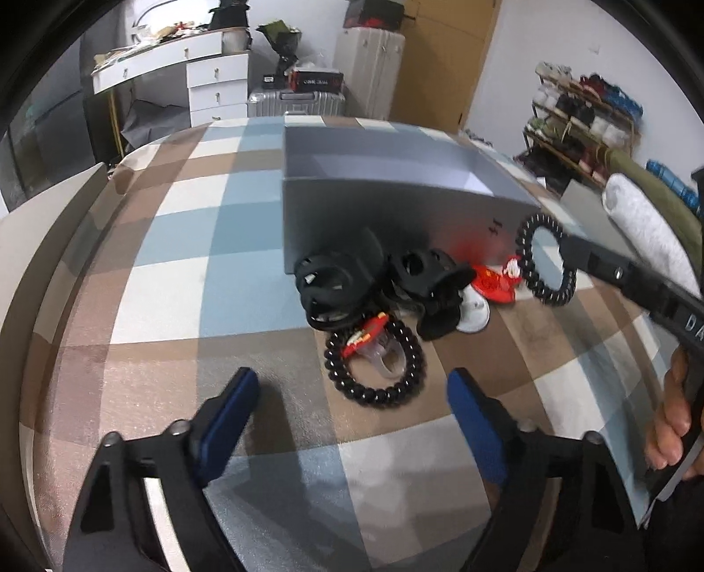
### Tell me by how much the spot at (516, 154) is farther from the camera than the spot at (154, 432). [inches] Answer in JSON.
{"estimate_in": 54.1}

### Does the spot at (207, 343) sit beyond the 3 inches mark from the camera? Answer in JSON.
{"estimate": true}

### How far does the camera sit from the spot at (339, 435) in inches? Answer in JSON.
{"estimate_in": 4.3}

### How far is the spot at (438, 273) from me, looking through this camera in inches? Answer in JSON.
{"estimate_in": 5.5}

